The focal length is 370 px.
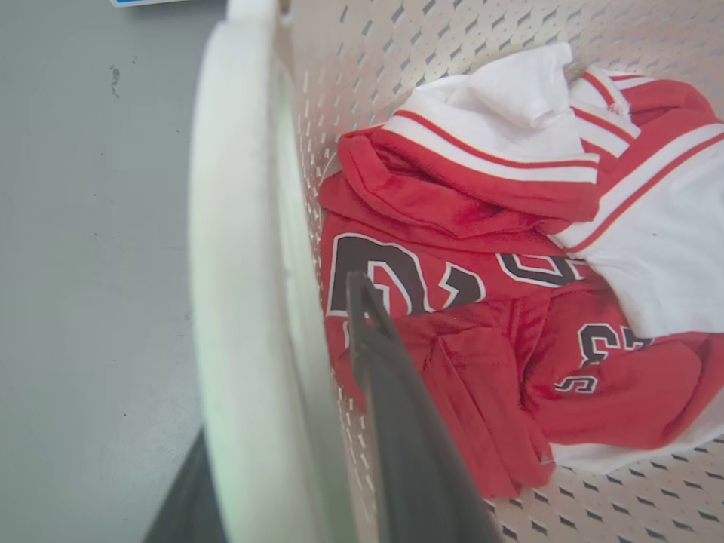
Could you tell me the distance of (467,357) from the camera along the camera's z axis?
0.230m

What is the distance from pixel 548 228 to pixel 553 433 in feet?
0.405

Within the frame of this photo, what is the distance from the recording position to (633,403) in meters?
0.227

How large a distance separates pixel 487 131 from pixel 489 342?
0.123 metres

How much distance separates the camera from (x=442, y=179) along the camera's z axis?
0.214 metres

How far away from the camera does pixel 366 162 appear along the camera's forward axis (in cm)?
21.4

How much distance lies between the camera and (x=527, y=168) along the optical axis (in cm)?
21.2

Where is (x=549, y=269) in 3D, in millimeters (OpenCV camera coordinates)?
(116, -1, 239)

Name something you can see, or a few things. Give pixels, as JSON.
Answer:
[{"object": "side handle", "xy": [238, 227]}]

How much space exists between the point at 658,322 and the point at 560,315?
0.172 ft

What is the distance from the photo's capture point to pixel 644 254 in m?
0.222

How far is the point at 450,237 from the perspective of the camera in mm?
220

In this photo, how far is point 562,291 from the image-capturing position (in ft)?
0.792

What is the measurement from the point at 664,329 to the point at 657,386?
0.111ft

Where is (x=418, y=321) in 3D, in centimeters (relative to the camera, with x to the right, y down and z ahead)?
(3.4, 3.1, 23.4)
